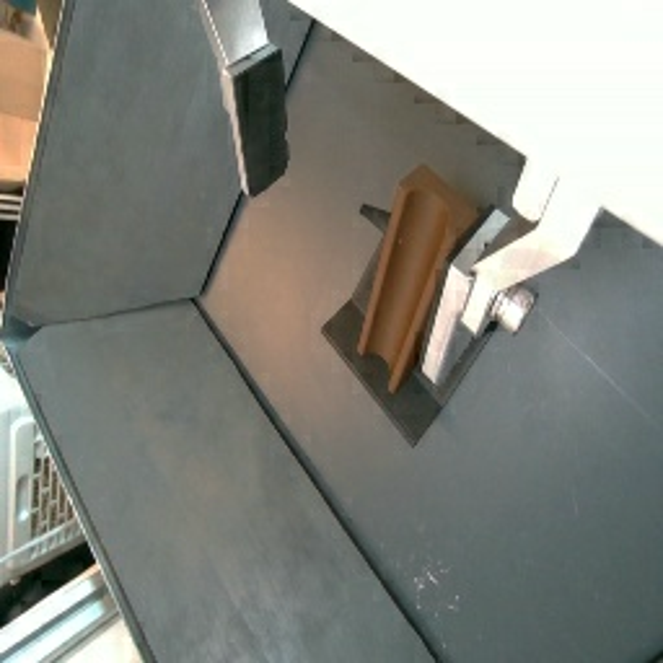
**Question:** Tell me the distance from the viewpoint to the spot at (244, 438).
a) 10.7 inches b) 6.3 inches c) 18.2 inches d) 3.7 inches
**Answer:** c

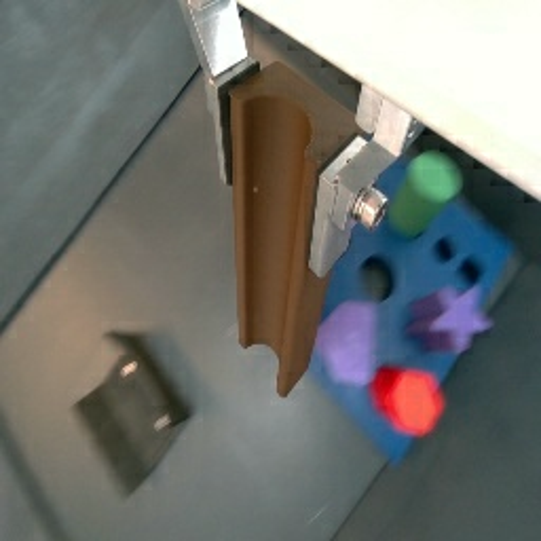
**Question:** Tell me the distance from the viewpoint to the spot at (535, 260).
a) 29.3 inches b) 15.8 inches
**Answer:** b

